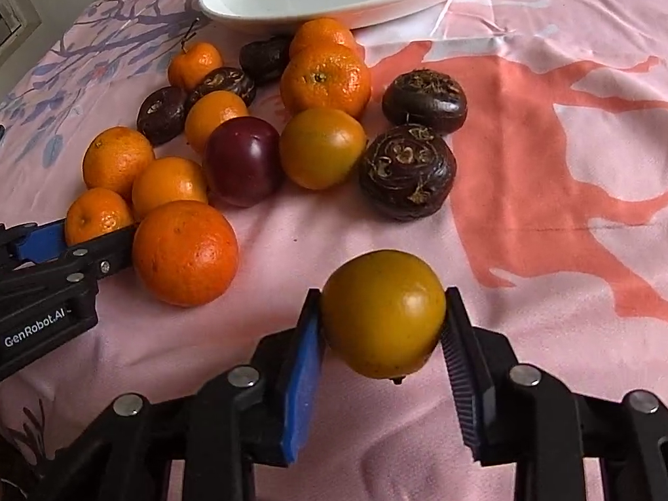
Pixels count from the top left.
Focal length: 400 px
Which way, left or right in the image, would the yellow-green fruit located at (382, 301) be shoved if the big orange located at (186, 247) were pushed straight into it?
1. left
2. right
2

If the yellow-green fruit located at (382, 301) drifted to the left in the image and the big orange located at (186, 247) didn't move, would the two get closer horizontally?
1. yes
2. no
1

